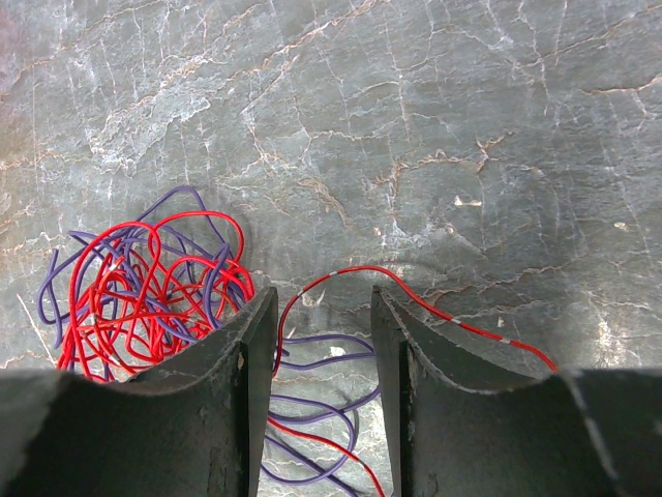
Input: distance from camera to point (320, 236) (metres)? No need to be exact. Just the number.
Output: 0.16
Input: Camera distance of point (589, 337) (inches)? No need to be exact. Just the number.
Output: 5
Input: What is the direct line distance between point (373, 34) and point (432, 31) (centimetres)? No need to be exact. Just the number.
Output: 2
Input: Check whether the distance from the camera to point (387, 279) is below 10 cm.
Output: nope
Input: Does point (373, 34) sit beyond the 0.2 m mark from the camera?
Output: nope
